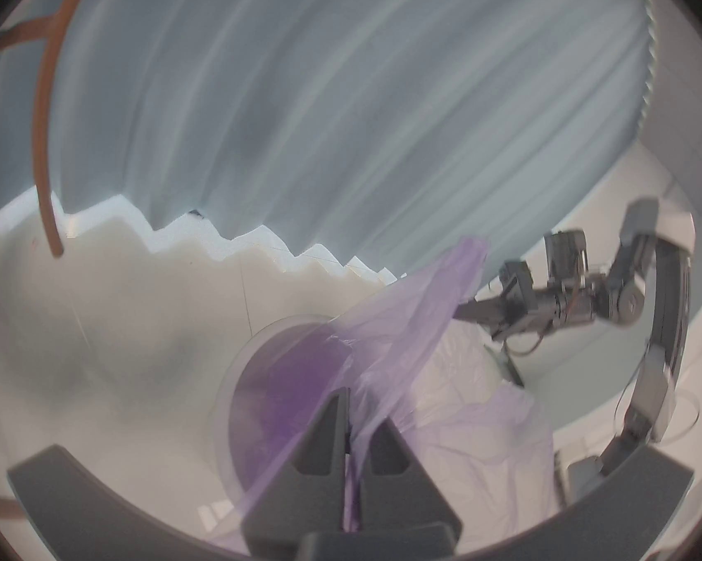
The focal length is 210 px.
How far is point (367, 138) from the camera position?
0.427m

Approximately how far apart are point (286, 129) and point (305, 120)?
47 millimetres

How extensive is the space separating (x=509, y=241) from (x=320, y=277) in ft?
4.366

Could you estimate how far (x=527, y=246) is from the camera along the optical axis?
150.6 cm

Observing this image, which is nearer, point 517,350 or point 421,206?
point 421,206

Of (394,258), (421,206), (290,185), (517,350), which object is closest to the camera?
(290,185)

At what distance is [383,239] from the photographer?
0.812m

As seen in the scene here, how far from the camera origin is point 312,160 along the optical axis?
473 millimetres

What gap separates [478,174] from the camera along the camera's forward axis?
2.074ft

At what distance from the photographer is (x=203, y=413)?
0.264 m

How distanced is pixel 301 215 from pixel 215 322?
342 mm

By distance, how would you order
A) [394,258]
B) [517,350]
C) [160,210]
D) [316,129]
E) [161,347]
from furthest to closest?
1. [517,350]
2. [394,258]
3. [316,129]
4. [160,210]
5. [161,347]

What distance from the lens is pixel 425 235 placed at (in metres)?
0.852

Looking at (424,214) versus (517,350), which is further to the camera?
(517,350)

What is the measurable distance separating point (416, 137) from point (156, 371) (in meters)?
0.781

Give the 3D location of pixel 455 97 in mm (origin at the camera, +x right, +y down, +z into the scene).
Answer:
(285, -496, 433)

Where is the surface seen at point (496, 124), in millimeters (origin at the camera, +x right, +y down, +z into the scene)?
(412, -438, 448)

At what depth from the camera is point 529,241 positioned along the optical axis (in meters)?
1.423

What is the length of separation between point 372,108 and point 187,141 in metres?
0.378

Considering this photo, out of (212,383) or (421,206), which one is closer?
(212,383)

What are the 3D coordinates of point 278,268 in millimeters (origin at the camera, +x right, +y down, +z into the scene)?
(-205, -33, 586)

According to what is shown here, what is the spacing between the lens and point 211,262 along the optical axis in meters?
0.444

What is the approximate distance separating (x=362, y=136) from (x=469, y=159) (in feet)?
1.398
